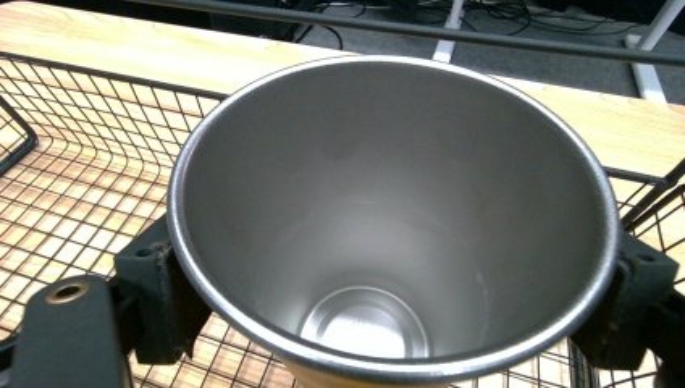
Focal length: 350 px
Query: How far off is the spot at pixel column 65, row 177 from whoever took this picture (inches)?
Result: Roughly 9.1 in.
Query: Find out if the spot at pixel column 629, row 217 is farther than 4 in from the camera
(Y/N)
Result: Y.
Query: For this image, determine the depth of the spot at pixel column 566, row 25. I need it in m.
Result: Roughly 1.556 m.
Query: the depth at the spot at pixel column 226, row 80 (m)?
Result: Roughly 0.296 m.
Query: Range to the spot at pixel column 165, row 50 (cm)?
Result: Roughly 32.5 cm.
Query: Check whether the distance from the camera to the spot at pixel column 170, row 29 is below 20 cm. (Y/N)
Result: N.
